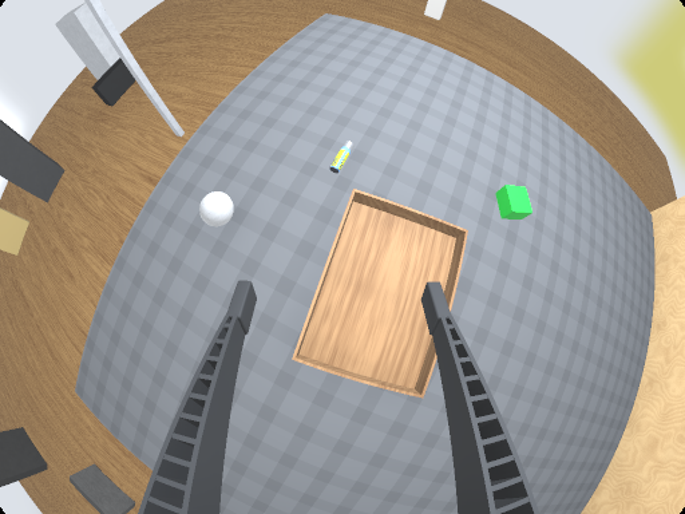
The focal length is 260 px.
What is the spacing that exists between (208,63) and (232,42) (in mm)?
332

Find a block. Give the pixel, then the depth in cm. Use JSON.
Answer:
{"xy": [513, 202], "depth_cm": 31.6}

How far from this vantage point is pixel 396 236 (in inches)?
12.82

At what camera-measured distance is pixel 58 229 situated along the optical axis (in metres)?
1.188

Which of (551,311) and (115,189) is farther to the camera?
(115,189)

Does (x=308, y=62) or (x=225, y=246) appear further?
(x=308, y=62)

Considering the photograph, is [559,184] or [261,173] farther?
[559,184]

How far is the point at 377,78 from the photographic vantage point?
1.301ft

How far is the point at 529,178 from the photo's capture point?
36.3 cm

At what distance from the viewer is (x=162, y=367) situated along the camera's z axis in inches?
10.92

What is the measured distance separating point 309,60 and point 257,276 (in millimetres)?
410

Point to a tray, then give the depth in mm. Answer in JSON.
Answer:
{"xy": [380, 295], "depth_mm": 309}

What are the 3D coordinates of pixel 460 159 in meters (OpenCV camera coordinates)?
(0.183, -0.150, 0.361)

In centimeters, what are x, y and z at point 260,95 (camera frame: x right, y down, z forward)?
(-14.1, -27.6, 37.9)

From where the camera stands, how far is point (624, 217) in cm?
36.7

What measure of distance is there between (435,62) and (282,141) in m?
0.371

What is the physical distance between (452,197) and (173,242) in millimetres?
399

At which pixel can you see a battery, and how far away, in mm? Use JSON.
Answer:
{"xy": [341, 157], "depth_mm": 337}

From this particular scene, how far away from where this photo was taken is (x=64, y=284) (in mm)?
1104

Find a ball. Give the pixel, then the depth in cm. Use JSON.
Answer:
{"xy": [216, 209], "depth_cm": 28.6}

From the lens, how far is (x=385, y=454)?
265mm
